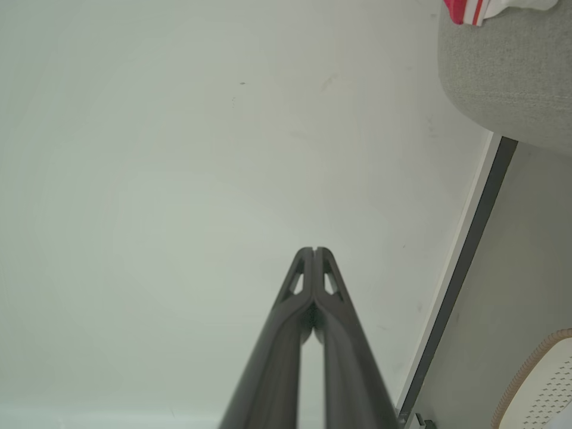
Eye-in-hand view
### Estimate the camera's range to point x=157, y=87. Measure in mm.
596 millimetres

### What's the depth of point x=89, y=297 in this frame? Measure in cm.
78.6 centimetres

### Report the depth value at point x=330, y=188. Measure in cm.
64.9 centimetres

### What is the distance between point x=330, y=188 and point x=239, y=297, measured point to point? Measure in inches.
14.8 inches

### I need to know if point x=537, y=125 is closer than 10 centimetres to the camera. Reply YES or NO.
NO

